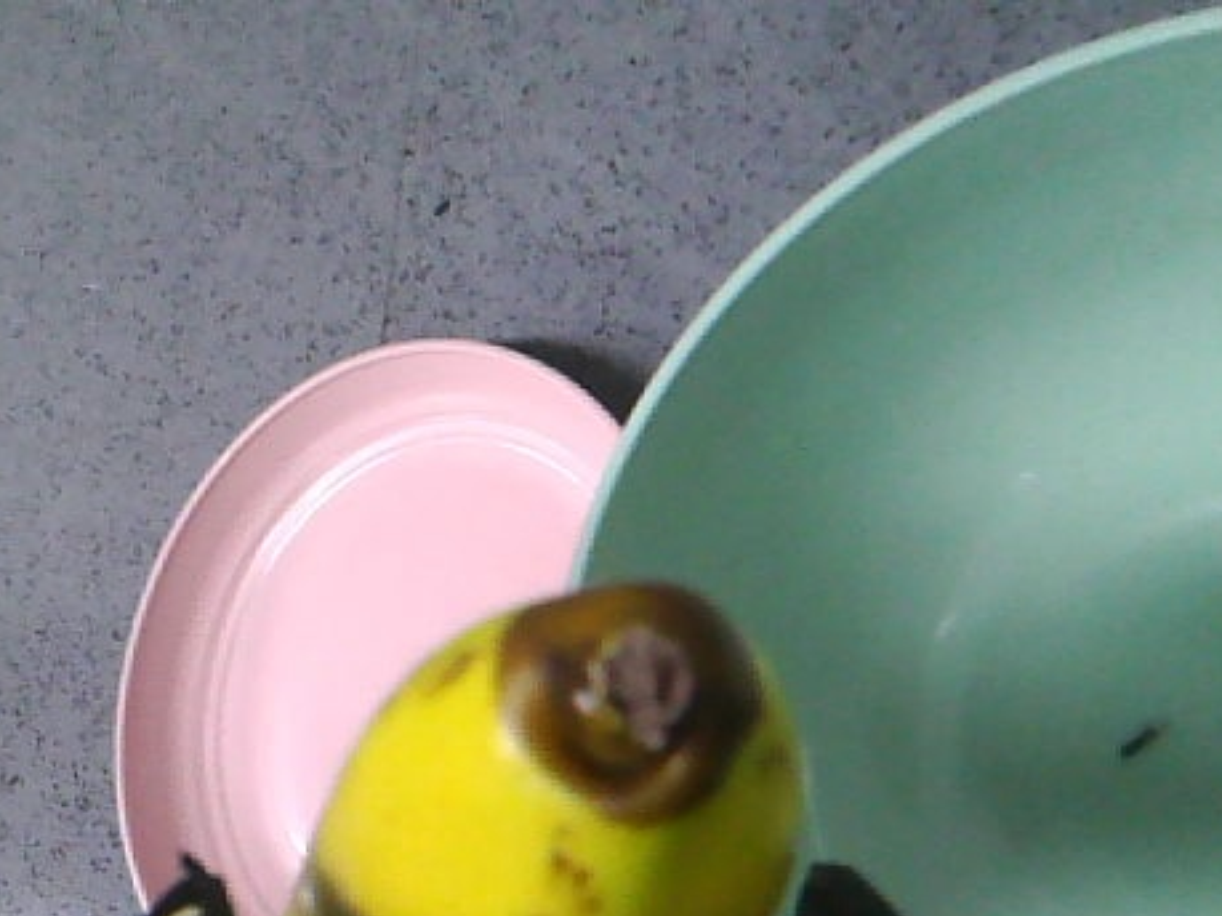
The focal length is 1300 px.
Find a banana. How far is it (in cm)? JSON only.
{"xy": [549, 864], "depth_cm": 9.2}
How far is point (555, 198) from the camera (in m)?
0.376
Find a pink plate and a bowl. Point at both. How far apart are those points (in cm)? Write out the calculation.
Pink plate: pixel (408, 499), depth ~ 37.5 cm
Bowl: pixel (994, 440), depth ~ 25.6 cm
Difference across the image ~ 12.3 cm
Depth difference = 37.5 - 25.6 = 11.9 cm
Total distance = sqrt(difference across the image**2 + depth difference**2) = sqrt(12.3**2 + 11.9**2) = 17.1 cm
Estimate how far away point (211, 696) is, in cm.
40.4
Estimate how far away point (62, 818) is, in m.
0.443
